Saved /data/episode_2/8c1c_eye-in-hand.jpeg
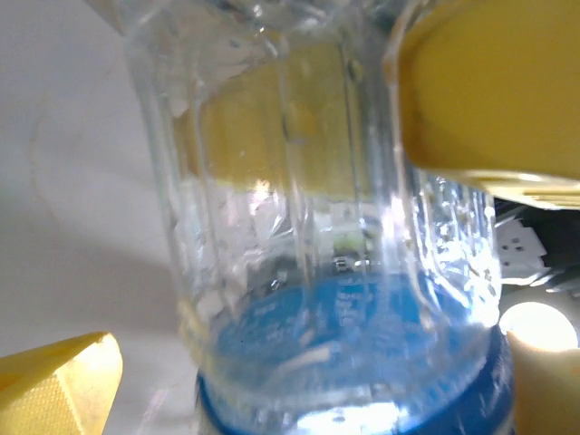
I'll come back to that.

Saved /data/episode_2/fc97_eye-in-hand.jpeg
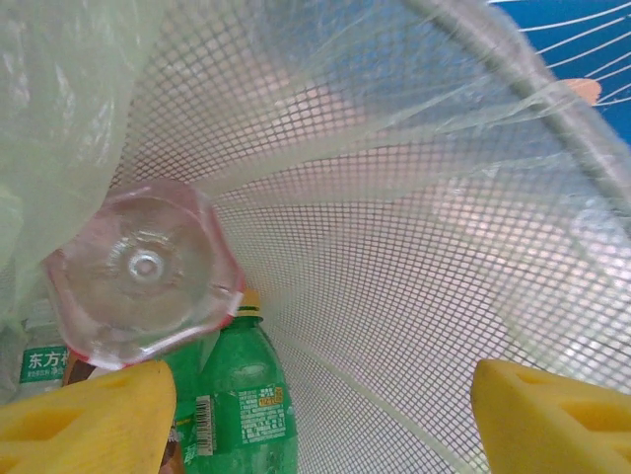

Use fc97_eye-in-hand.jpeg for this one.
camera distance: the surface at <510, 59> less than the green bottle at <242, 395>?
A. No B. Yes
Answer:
B. Yes
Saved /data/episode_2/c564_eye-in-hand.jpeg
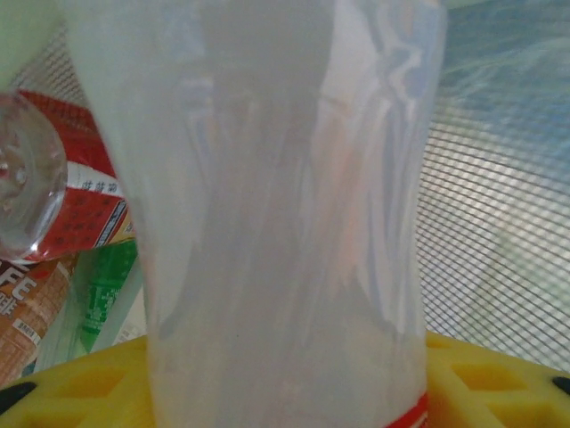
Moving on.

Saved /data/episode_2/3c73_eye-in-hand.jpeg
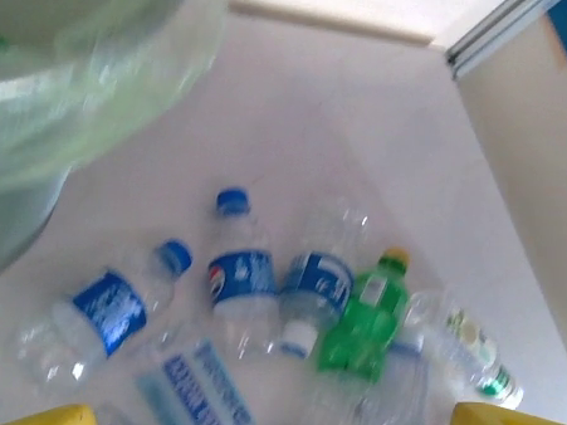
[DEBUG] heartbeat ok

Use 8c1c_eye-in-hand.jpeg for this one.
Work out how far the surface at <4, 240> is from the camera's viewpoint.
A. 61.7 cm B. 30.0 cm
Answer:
B. 30.0 cm
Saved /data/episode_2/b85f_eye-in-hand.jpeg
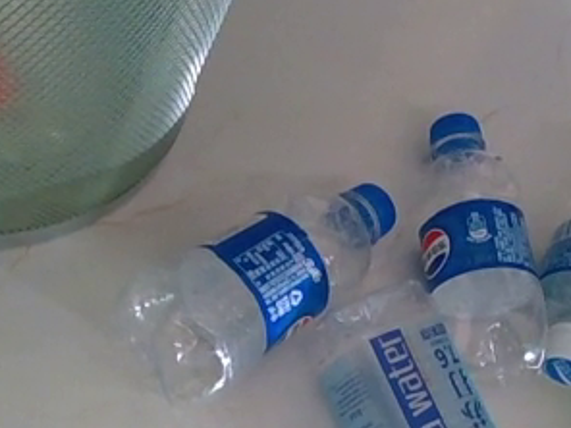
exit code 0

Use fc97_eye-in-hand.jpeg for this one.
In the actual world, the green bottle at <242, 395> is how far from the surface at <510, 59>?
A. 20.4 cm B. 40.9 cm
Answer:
A. 20.4 cm
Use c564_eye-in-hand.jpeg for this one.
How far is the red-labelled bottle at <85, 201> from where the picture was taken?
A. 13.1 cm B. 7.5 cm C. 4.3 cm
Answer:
A. 13.1 cm
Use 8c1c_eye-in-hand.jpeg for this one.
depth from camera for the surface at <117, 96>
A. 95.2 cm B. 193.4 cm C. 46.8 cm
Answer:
C. 46.8 cm
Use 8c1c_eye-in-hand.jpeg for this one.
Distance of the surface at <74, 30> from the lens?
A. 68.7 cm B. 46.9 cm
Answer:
B. 46.9 cm
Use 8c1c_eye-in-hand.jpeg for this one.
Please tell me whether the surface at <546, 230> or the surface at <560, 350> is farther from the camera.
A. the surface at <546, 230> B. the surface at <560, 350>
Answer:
A. the surface at <546, 230>
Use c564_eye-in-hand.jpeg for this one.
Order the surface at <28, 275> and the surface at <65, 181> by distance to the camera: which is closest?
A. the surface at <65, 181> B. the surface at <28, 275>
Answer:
A. the surface at <65, 181>
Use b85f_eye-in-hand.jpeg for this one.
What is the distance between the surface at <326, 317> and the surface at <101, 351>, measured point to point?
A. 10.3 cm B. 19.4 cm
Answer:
A. 10.3 cm
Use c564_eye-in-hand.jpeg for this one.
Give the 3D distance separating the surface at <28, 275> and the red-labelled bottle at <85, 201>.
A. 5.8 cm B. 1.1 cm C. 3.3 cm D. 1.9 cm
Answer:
A. 5.8 cm
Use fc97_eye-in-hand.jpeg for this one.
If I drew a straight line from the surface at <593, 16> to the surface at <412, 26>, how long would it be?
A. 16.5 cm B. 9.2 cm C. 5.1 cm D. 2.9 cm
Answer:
A. 16.5 cm
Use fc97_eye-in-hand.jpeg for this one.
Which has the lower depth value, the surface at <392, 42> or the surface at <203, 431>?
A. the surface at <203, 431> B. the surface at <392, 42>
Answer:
B. the surface at <392, 42>
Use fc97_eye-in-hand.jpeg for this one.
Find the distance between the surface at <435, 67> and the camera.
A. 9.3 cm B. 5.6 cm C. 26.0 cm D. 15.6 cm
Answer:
A. 9.3 cm
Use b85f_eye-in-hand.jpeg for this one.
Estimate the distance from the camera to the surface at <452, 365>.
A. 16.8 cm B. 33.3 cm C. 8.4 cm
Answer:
B. 33.3 cm
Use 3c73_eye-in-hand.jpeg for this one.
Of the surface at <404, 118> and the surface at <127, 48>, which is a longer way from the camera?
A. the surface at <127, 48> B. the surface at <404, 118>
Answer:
B. the surface at <404, 118>
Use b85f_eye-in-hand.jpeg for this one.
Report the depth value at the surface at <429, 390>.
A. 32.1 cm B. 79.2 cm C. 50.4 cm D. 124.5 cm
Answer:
A. 32.1 cm
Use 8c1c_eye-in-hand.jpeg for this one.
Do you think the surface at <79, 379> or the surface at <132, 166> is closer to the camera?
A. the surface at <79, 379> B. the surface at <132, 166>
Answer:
A. the surface at <79, 379>
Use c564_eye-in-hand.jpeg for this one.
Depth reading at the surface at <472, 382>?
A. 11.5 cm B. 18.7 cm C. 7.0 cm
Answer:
C. 7.0 cm
